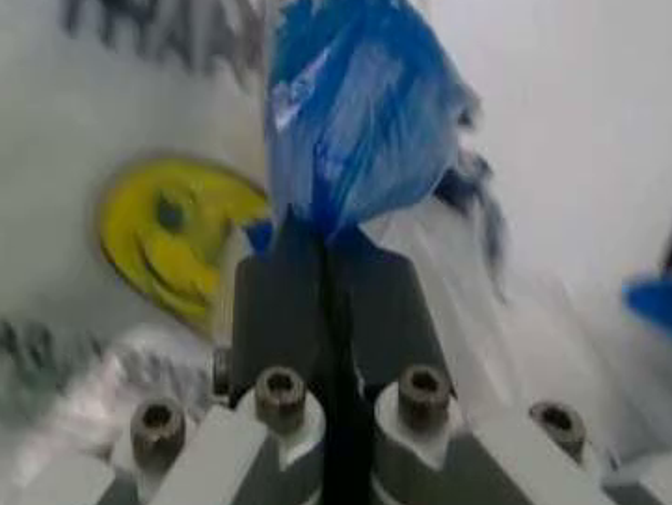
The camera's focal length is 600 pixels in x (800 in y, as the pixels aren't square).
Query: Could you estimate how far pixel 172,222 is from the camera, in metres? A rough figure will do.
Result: 0.29 m
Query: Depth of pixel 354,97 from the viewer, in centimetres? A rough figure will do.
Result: 12 cm
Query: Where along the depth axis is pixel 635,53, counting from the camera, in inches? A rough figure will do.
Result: 20 in
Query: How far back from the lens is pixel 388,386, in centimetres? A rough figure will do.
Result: 9 cm
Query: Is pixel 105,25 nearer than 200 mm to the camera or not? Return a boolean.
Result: false
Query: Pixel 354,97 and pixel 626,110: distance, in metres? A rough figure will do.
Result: 0.48 m
